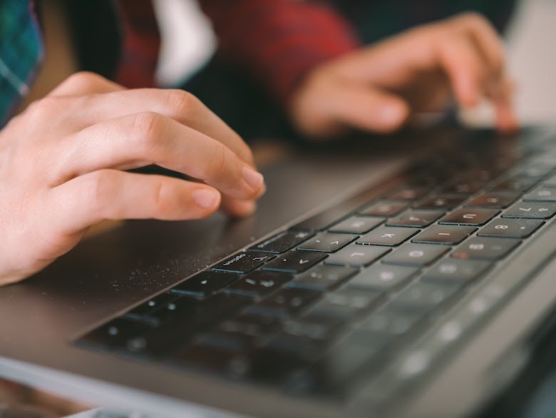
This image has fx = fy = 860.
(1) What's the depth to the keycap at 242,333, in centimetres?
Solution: About 22.3 centimetres.
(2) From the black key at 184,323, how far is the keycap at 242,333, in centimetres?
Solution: About 2.0 centimetres.
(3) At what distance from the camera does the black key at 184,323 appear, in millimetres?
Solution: About 235 millimetres.
